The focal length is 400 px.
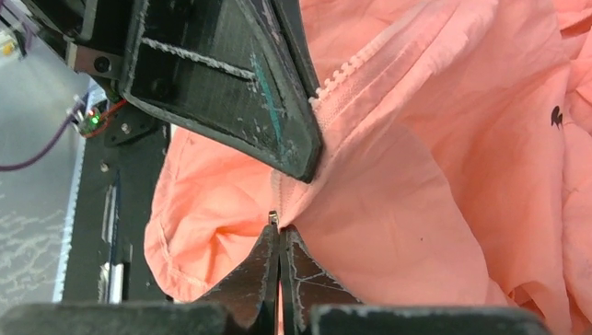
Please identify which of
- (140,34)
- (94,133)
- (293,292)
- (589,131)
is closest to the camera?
(293,292)

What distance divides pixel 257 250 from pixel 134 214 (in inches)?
12.75

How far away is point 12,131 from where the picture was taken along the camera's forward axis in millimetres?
577

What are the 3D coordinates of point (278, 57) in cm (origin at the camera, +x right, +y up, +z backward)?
(-0.5, 3.3, -12.3)

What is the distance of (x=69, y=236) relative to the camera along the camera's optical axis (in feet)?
1.335

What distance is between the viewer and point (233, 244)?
308 mm

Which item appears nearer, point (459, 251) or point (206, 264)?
point (459, 251)

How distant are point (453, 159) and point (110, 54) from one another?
0.568ft

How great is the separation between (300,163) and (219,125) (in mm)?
37

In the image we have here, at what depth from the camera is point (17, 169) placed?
0.510 metres

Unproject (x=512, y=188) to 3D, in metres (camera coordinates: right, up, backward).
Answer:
(0.110, -0.011, -0.205)

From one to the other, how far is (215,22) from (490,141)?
159 millimetres

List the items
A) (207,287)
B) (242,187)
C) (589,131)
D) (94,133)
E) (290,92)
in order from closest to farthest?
(290,92) < (589,131) < (207,287) < (242,187) < (94,133)

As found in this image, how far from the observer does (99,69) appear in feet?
0.489

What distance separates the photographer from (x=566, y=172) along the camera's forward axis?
0.203 meters

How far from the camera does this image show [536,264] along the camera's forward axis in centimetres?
18.6

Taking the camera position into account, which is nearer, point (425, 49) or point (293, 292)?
point (293, 292)

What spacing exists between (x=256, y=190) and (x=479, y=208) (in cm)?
19.8

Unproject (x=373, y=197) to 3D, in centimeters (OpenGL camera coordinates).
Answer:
(2.9, -1.1, -14.9)

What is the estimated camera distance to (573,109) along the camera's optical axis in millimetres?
234

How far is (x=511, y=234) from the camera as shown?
19.7cm

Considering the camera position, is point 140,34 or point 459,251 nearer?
point 140,34

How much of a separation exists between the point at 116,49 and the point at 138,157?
31.3 centimetres
